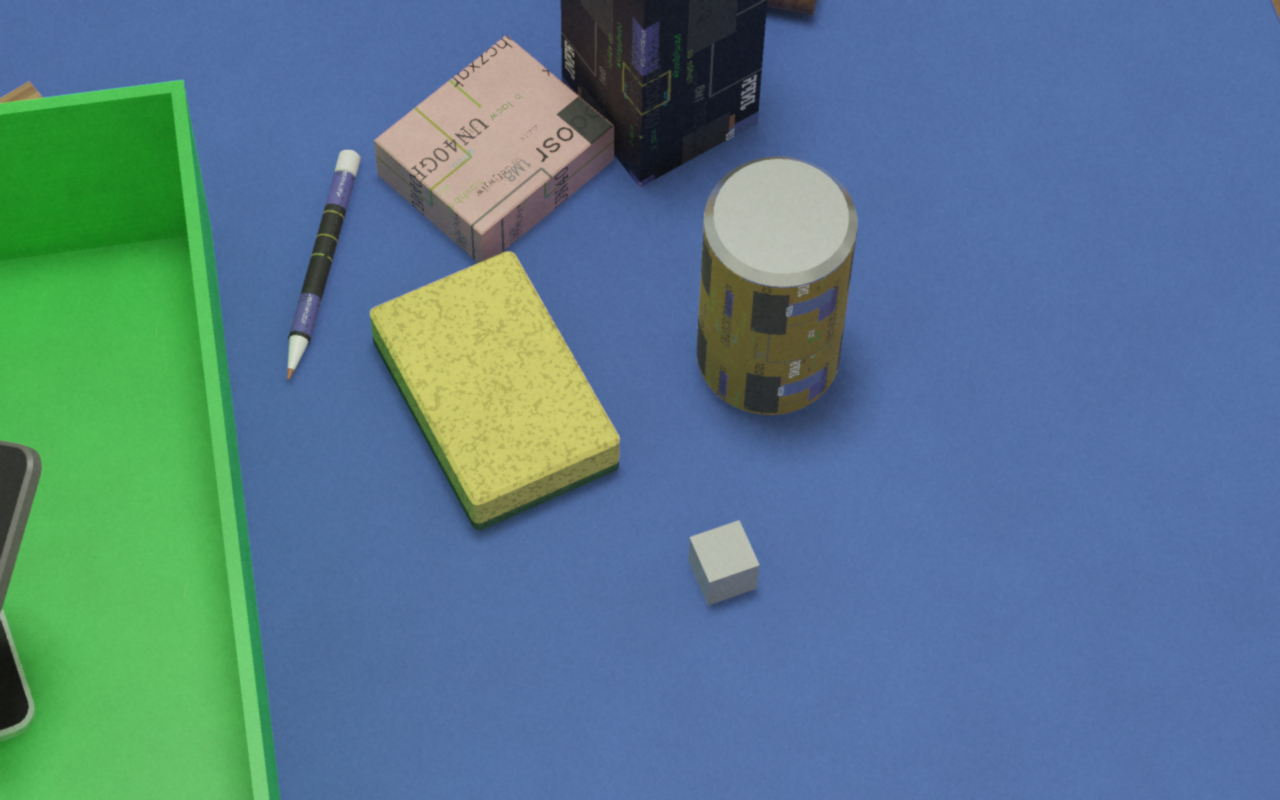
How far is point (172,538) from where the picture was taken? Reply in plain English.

Relative to the camera, point (172,538) sits at a depth of 1.45 meters.

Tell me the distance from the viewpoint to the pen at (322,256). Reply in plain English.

As far as I can tell, the pen at (322,256) is 1.52 meters from the camera.

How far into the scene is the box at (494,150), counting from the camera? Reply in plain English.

The depth at the box at (494,150) is 1.52 meters.

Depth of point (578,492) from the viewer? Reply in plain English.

Point (578,492) appears at a camera distance of 1.47 meters.

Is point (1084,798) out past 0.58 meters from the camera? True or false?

True.

